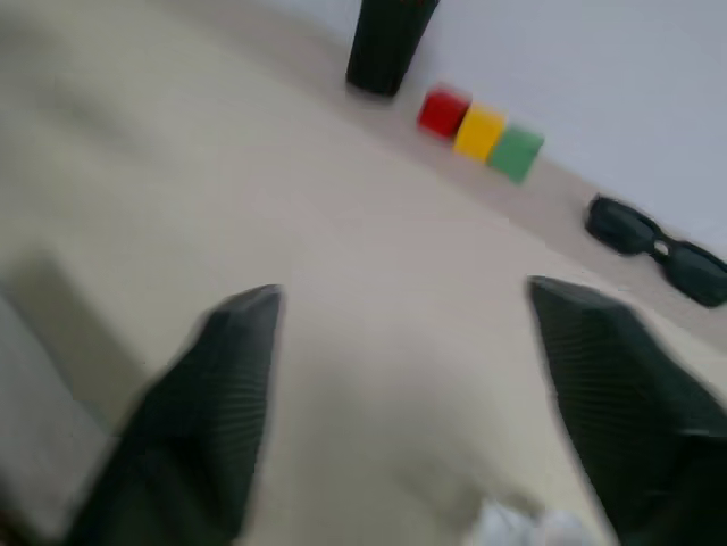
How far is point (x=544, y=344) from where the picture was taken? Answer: Somewhere near 3.8 inches.
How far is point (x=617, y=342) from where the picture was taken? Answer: Somewhere near 2.7 inches.
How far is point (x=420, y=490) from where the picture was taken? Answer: Somewhere near 6.8 inches.
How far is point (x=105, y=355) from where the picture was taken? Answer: Somewhere near 6.7 inches.
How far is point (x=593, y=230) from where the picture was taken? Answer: Somewhere near 16.2 inches.
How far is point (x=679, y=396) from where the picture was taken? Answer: Somewhere near 2.4 inches.
